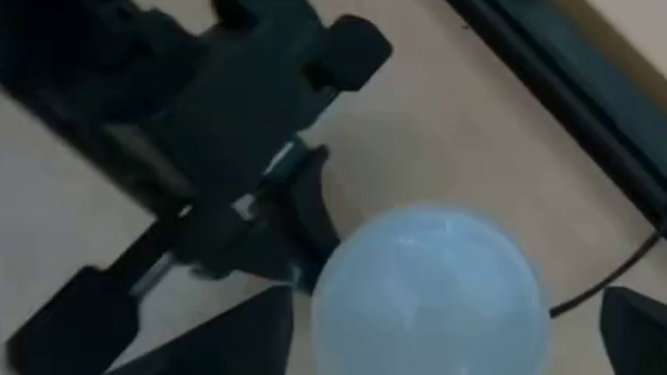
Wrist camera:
<question>From where this photo was taken, how far away is the surface at 274,247?</question>
<answer>22.2 cm.</answer>
<question>From where this photo was taken, how far away is the surface at 427,164?</question>
<answer>27.3 cm.</answer>
<question>From where this photo was taken, how far away is the surface at 202,227?</question>
<answer>19.9 cm.</answer>
